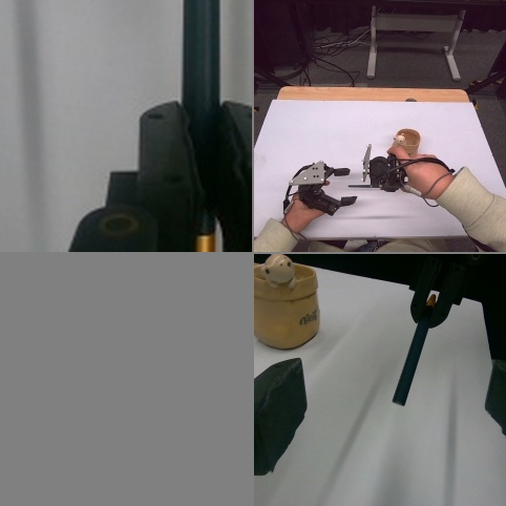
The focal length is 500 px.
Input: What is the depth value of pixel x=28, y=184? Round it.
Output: 21 cm
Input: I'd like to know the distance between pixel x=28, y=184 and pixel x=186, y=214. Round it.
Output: 14 cm
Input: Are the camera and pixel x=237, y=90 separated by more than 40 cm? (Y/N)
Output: N
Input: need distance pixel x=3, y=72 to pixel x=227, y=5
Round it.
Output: 9 cm
